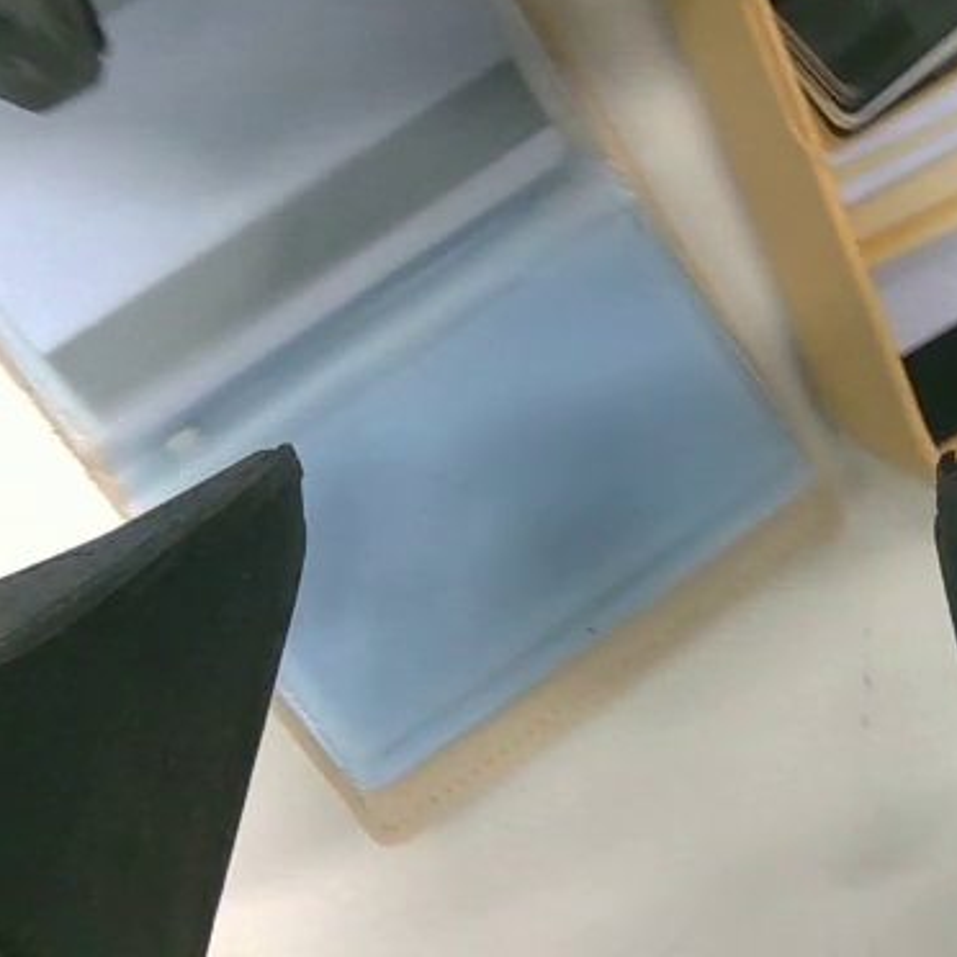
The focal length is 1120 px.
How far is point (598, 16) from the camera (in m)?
0.191
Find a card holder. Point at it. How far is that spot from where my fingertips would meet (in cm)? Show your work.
Where the fingertips would meet: at (615, 469), depth ≈ 15.0 cm
Card holder: at (309, 248), depth ≈ 17.5 cm
Ahead = object depth - fingertip depth = 17.5 - 15.0 = 2.5 cm
Right of the fingertips ≈ -4.8 cm
Down from the fingertips ≈ -3.2 cm
Total distance = √(ahead² + right² + down²) = √(2.5² + (-4.8)² + (-3.2)²) = 6.3 cm
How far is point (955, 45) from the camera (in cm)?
18.1
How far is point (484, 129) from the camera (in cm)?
18.0
